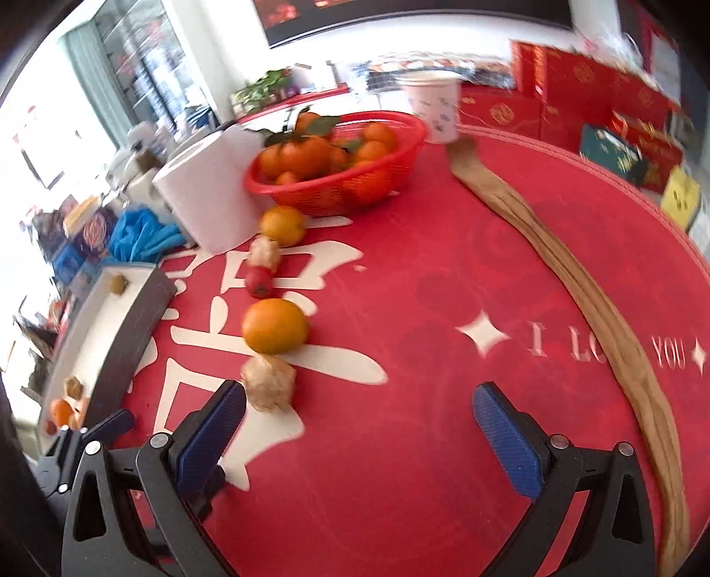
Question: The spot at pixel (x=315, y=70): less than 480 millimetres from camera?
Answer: Nope.

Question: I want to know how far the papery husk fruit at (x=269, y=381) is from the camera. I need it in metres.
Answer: About 0.125 metres.

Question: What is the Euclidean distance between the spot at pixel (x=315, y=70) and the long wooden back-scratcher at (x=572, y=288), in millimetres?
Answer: About 1769 millimetres.

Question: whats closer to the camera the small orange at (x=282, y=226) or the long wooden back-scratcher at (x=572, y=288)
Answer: The long wooden back-scratcher.

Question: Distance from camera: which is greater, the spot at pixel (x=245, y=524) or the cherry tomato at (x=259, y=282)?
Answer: The cherry tomato at (x=259, y=282).

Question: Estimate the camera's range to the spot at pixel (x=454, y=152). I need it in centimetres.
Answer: About 21.3 centimetres.

